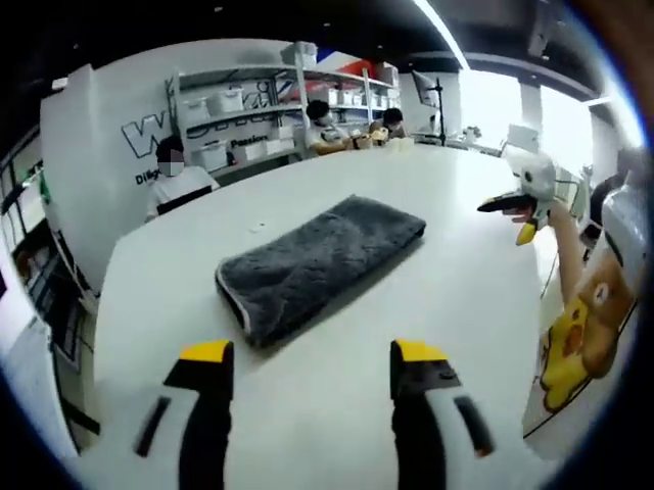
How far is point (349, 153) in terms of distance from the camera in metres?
1.397

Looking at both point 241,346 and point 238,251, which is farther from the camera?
point 238,251

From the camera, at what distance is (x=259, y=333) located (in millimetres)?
216

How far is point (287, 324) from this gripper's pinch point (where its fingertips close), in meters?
0.130

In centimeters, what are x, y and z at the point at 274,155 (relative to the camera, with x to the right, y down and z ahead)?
(-54.1, -100.8, 225.4)

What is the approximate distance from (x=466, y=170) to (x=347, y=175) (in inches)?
24.60

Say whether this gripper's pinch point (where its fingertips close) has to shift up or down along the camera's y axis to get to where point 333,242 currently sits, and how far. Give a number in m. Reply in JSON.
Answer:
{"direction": "up", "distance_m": 0.055}

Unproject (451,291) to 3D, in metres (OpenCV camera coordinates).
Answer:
(0.188, 0.068, 0.271)

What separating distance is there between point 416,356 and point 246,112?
238.6 centimetres

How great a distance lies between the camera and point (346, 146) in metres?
1.565

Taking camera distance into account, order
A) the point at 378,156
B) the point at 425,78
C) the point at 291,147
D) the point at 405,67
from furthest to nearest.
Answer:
the point at 405,67, the point at 291,147, the point at 425,78, the point at 378,156

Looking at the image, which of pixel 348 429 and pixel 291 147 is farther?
pixel 291 147

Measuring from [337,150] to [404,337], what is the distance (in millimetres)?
1706

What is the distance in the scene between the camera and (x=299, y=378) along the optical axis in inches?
7.77

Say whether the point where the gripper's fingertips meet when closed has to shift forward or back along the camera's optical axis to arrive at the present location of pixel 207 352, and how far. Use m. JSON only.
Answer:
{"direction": "back", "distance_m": 0.039}

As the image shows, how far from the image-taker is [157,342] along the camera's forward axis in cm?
23.4

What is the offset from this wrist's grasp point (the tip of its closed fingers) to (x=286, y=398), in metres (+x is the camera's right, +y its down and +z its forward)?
(-0.034, 0.105, 0.052)

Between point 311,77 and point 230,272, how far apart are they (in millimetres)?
3475

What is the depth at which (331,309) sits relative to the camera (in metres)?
0.279

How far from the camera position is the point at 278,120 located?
258.2cm

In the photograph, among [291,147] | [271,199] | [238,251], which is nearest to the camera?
[238,251]

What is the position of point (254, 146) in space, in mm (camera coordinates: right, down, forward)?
(-754, -1103, 2161)

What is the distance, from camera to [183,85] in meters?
1.529

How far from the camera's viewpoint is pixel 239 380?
0.641 ft

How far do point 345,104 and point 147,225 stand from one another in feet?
11.441

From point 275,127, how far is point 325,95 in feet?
3.546

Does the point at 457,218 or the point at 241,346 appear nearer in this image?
the point at 241,346
